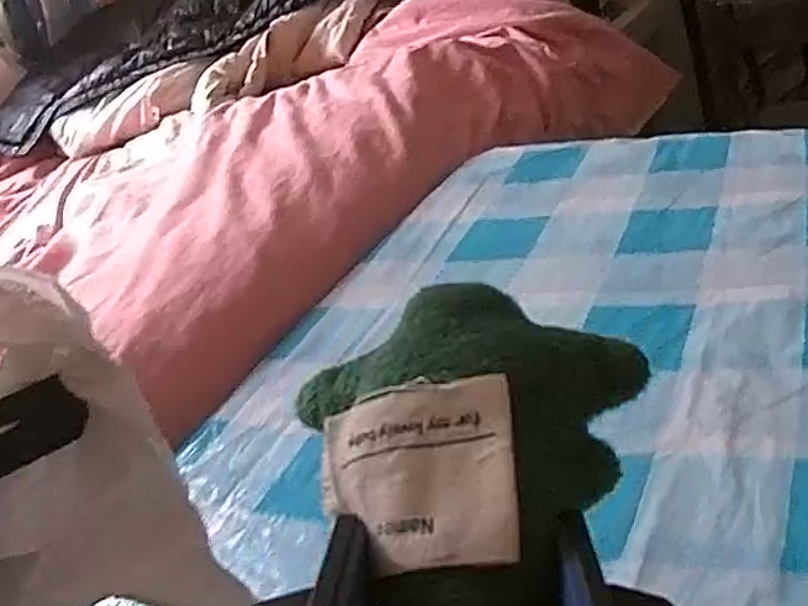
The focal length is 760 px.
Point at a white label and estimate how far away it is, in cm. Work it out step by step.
Pixel: (422, 463)
Endpoints: (411, 387), (426, 566)
Size in pixels = sqrt((426 - 411)^2 + (566 - 387)^2) = 180 px
True size: about 2.9 cm
Distance = focal length * true size / size in pixels = 760 * 2.9 / 180 = 12.2 cm
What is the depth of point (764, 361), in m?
0.319
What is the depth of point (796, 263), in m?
0.372
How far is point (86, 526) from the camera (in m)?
0.178
